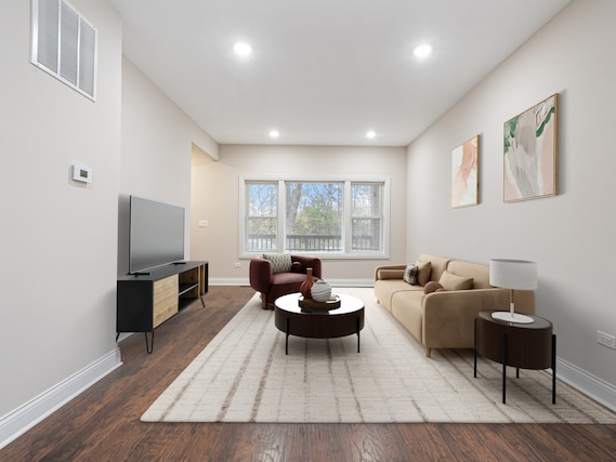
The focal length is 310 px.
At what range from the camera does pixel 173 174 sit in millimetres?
4425

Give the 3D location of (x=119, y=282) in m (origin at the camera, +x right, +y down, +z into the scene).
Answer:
(-1.65, 0.46, 2.76)

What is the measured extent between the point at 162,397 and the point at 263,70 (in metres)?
3.29

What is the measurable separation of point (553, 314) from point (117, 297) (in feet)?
12.3

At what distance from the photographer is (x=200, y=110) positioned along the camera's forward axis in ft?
15.5

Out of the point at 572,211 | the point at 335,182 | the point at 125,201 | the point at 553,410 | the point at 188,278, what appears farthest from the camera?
the point at 335,182

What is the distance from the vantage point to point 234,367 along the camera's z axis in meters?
2.62

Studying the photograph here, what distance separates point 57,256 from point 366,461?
7.38ft

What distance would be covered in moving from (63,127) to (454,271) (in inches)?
160

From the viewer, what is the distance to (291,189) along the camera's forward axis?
260 inches

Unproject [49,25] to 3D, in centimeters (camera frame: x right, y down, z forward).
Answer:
(-162, -129, 199)

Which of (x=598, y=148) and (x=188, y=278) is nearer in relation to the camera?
(x=598, y=148)

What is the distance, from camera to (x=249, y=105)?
14.6ft

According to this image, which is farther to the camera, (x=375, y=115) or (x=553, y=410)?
(x=375, y=115)

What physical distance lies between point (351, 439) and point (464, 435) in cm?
66

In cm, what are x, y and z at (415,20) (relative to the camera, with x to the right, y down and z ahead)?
(92, -180, 260)

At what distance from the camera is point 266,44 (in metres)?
3.02

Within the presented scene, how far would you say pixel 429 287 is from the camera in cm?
326

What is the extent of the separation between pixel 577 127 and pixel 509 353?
5.82 feet

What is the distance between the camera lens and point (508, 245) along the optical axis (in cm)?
309

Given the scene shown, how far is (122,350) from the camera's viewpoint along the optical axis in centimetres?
304

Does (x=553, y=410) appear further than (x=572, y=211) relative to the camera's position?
No

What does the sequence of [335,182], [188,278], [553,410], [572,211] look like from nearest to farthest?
[553,410] < [572,211] < [188,278] < [335,182]
